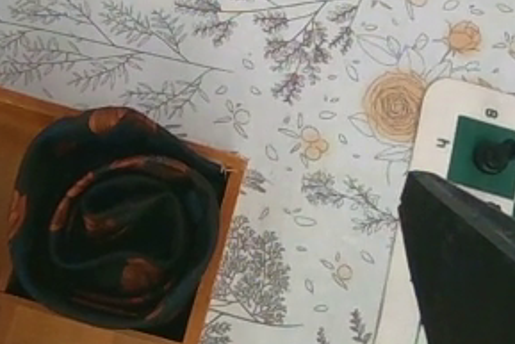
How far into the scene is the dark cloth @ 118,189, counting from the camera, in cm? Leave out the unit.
33.4
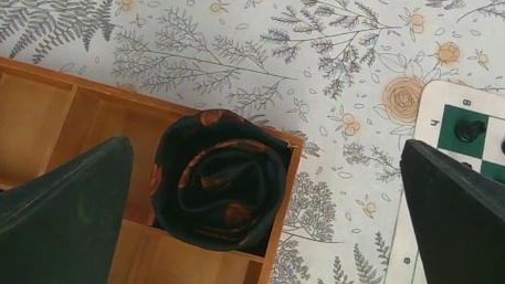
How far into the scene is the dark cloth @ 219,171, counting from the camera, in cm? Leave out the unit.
32.6
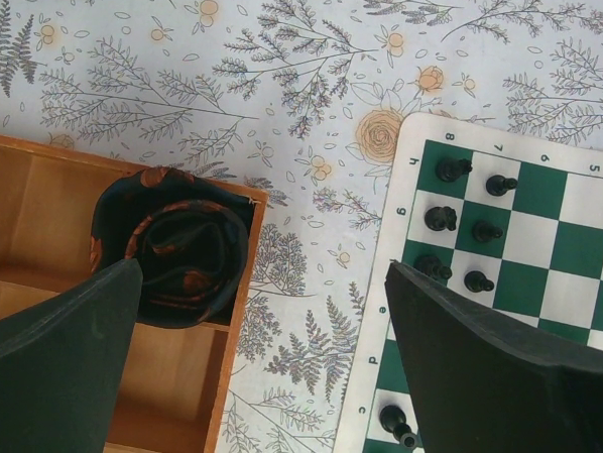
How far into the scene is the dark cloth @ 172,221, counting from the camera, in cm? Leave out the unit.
25.3
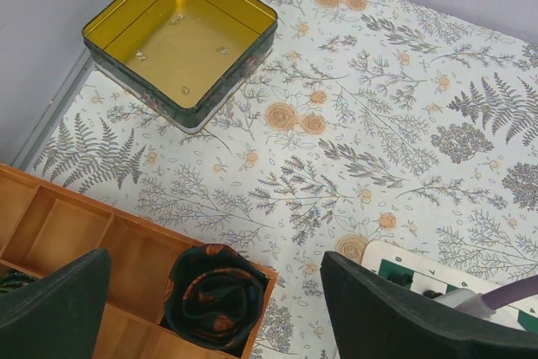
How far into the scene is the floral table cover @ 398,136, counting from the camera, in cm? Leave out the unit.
45.1
